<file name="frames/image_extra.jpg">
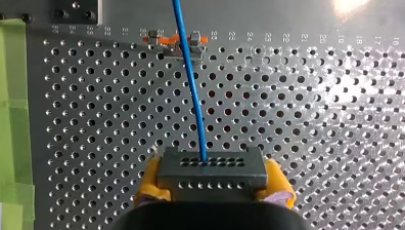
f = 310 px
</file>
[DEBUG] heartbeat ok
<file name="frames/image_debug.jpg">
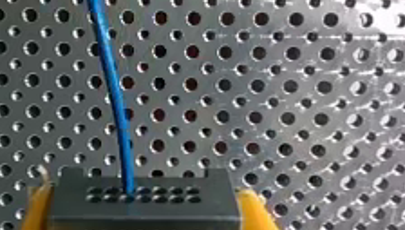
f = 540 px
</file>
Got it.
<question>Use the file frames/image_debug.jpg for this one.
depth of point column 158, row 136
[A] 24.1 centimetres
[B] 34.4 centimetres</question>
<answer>[B] 34.4 centimetres</answer>
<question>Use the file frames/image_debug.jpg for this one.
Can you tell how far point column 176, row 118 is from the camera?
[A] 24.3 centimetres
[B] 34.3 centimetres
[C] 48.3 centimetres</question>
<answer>[B] 34.3 centimetres</answer>
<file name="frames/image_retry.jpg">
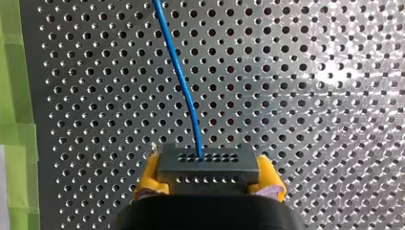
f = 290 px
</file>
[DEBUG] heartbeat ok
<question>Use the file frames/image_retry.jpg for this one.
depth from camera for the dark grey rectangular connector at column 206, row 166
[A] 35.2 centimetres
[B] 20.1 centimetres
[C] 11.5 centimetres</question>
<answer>[C] 11.5 centimetres</answer>
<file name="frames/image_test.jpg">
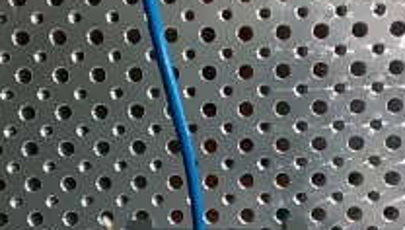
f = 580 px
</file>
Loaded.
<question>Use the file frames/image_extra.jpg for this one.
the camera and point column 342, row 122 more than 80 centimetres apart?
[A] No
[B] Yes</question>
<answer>[A] No</answer>
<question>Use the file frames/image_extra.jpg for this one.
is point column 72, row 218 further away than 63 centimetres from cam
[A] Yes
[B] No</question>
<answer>[B] No</answer>
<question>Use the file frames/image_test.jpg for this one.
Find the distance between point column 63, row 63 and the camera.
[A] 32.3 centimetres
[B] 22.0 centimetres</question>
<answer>[A] 32.3 centimetres</answer>
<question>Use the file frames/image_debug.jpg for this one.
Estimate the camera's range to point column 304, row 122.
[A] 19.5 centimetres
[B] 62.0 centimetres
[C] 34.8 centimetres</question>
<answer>[C] 34.8 centimetres</answer>
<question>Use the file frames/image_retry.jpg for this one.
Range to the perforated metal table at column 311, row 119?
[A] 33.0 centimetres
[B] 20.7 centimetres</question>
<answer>[A] 33.0 centimetres</answer>
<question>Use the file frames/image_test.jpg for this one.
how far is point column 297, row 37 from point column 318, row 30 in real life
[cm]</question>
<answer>1.3 centimetres</answer>
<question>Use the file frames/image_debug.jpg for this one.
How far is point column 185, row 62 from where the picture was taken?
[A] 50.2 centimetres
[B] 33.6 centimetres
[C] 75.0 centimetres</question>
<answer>[B] 33.6 centimetres</answer>
